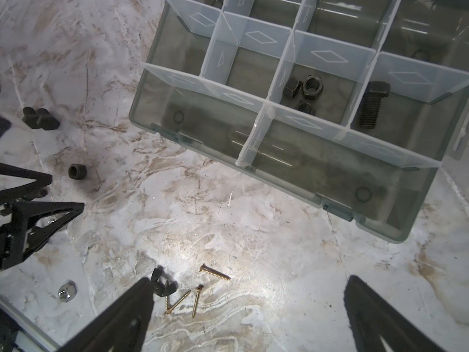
Q1. In the picture, is moving to the black nut near column 313, row 86 from the centre a move away from or towards the left edge?
A1. away from

Q2. If y counts upward from the bottom of the image, does min(y of the silver nut near column 66, row 292, y of the black nut near column 313, row 86) equal the y of the silver nut near column 66, row 292?
A2. yes

Q3. Would a sideways shift to the camera's right take the gripper away from or toward the silver nut near column 66, row 292?
A3. away from

Q4. To increase the gap between the silver nut near column 66, row 292 and the tiny brass wood screw near column 203, row 268 by moving only the silver nut near column 66, row 292, do I sweep it left or right in the image?
A4. left

Q5. If you stuck a marker halfway between the black nut near column 313, row 86 and the tiny brass wood screw near column 203, row 268, which side of the marker would the tiny brass wood screw near column 203, row 268 be on, left or right?
A5. left

